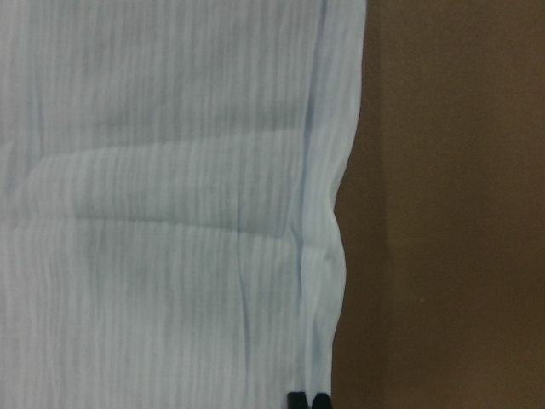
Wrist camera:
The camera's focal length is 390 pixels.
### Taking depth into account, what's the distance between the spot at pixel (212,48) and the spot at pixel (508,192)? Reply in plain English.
The distance is about 5.1 inches.

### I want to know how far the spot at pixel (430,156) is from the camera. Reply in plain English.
Close to 6.0 inches.

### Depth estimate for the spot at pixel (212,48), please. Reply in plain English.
It's roughly 6.1 inches from the lens.

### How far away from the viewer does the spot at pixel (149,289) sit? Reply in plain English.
The spot at pixel (149,289) sits about 6.3 inches away.

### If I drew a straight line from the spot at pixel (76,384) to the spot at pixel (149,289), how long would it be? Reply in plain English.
They're about 2.0 inches apart.

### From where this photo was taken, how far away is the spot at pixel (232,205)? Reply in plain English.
It's roughly 6.2 inches from the lens.

